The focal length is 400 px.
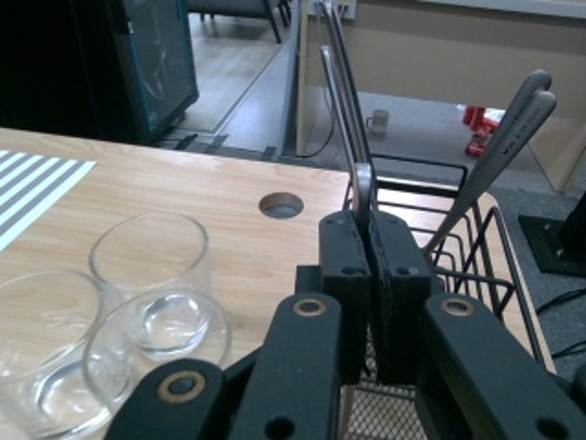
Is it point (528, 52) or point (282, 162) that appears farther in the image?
point (282, 162)

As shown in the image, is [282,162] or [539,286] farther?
[282,162]

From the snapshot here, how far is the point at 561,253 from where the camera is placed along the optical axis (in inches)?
51.74

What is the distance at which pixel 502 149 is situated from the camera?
0.216m

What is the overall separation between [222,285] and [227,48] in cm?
300.1

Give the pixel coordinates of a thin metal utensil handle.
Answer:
(354, 118)

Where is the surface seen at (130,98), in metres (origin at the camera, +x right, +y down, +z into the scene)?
(-0.596, -0.452, 1.527)

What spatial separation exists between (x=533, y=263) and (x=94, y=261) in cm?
142.8

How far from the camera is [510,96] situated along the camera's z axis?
147.6 cm

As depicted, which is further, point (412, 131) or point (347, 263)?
point (412, 131)

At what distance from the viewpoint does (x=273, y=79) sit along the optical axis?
8.380 feet

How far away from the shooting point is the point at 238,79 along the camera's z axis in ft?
8.301

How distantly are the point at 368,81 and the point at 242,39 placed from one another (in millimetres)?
2000

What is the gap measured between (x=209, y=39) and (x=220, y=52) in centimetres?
33.7

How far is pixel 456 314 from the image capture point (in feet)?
0.224

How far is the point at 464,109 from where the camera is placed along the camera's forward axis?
89.97 inches

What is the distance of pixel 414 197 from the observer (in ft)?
1.521

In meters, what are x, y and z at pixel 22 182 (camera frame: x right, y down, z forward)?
(-0.302, -0.042, 0.472)
